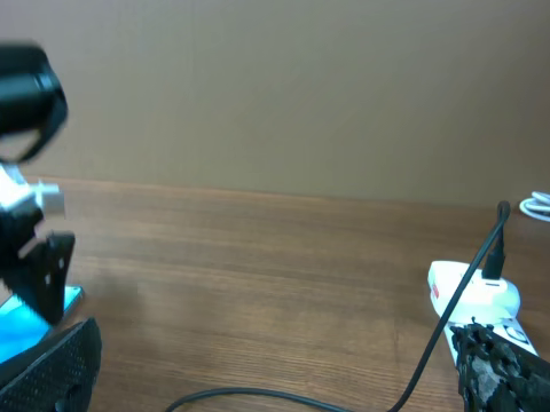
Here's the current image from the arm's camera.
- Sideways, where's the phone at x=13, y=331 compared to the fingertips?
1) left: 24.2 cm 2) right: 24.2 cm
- 1
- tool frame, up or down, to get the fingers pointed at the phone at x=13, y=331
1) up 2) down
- 2
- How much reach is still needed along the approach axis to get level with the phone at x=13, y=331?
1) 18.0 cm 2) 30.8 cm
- 1
